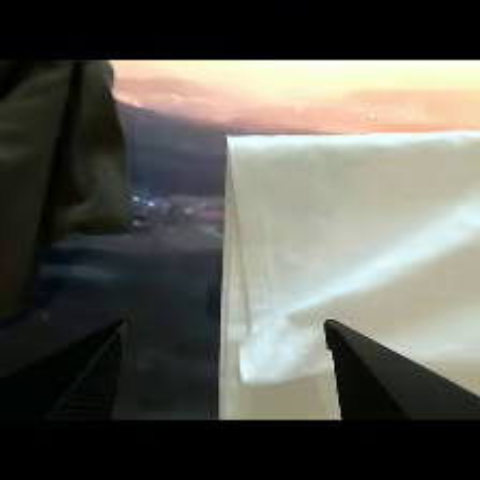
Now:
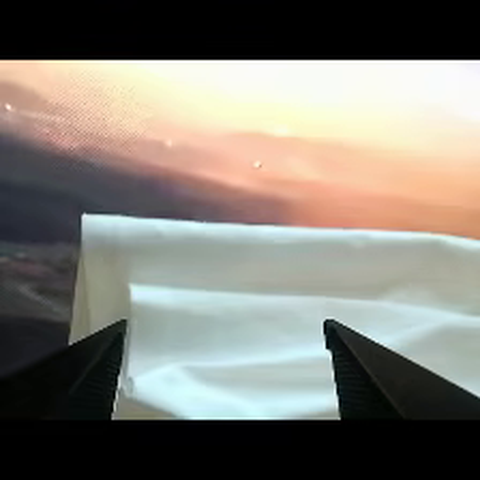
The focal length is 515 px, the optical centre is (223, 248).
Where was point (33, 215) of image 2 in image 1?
[200, 176]
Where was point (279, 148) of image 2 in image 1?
[390, 100]
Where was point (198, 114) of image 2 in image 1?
[320, 82]
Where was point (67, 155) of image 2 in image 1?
[222, 127]
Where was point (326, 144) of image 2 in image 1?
[431, 91]
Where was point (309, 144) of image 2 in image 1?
[416, 93]
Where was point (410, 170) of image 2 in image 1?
out of view
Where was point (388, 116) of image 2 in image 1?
out of view
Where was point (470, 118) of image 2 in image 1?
out of view
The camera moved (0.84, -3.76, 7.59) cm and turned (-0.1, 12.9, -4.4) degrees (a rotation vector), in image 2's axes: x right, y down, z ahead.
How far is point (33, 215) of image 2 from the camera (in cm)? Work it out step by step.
Match in image 1: (200, 176)
Lens distortion: small
Corrected for the turn = (200, 176) rotated by (0.1, -12.9, 4.4) degrees = (87, 166)
Parallax in x = 87 - 33 = 54 px
Pixels from centre = 87 - 223 = -136 px
Depth = (focal length * move right - pixels from centre * move ahead) / parallax = (515 * 0.84 - (-136) * 7.59) / 54 = (432.6 - (-1032.24)) / 54 = 1464.84 / 54 = 27.1 cm
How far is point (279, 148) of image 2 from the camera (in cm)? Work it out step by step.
Match in image 1: (390, 100)
Lens distortion: small
Corrected for the turn = (390, 100) rotated by (0.1, -12.9, 4.4) degrees = (279, 114)
Parallax in y = 114 - 148 = -34 px
Pixels from centre = 114 - 248 = -134 px
Depth = (focal length * move down - pixels from centre * move ahead) / parallax = (515 * (-3.76) - (-134) * 7.59) / (-34) = (-1936.4 - (-1017.06)) / (-34) = -919.34 / (-34) = 27.0 cm
